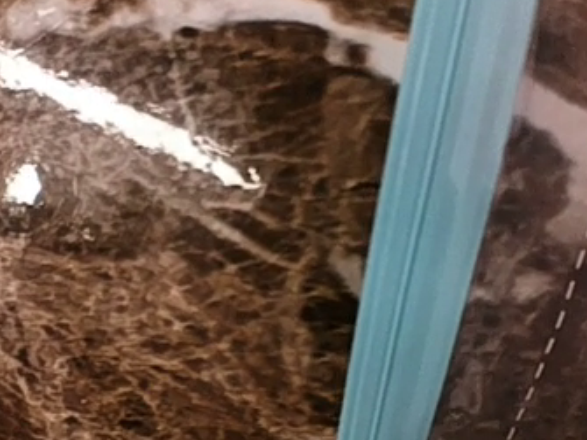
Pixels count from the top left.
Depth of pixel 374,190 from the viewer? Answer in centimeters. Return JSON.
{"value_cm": 7.0}
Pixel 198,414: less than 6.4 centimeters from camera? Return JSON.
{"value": false}
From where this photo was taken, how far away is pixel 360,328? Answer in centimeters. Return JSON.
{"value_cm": 7.6}
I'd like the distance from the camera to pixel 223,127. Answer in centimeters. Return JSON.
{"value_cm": 7.0}
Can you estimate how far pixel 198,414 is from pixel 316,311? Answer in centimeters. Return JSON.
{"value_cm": 2.6}
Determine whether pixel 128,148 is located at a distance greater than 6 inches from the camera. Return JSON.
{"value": false}
